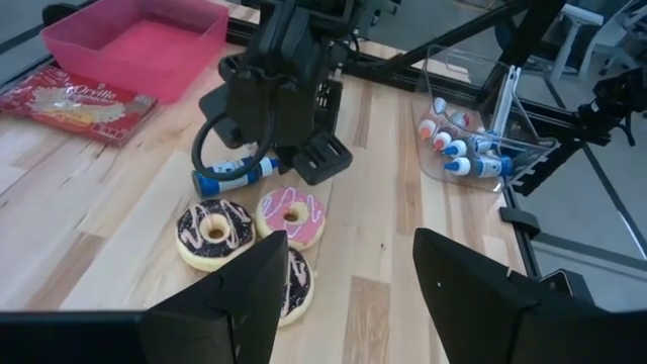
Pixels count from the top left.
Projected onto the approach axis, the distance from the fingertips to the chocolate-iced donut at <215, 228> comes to 22.2 centimeters.
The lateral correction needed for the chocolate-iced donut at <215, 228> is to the left.
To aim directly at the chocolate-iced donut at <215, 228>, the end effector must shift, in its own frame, down.
